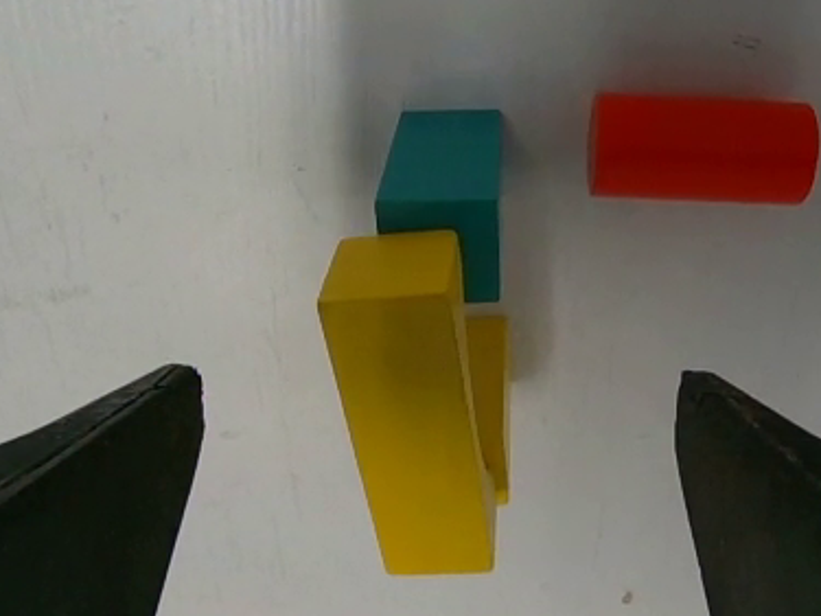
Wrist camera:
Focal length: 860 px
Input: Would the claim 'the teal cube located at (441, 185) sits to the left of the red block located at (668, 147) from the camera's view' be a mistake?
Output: No
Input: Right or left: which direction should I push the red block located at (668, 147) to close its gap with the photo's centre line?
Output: Left
